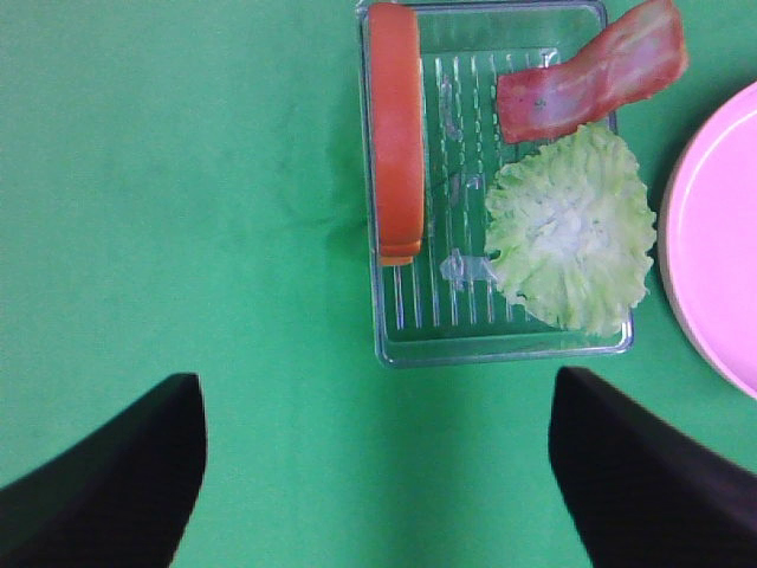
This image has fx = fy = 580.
**Question:** Suppose the bacon strip were carried across to the other side of the gripper. Would the gripper then be to the right of it, as the camera sees it?
A) no
B) yes
**Answer:** B

**Question:** If only the gripper can be moved, which way, right or left, should it go in the camera image to line up with the bacon strip?
A) left
B) right
**Answer:** B

**Question:** Would turning the camera right swing it toward or away from the lettuce?
A) toward
B) away from
**Answer:** A

